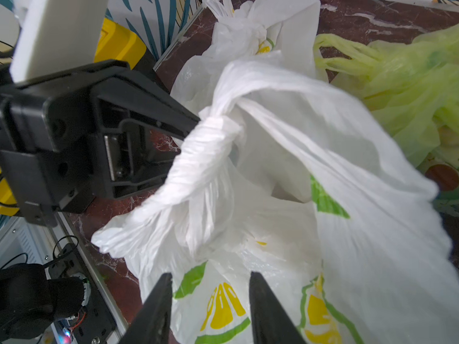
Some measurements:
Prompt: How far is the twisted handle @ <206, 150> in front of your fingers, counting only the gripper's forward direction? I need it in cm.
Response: approximately 2.3 centimeters

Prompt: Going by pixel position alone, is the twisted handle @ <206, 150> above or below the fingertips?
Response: above

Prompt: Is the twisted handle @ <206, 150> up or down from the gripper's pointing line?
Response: up

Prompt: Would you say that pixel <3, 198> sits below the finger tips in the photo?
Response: no

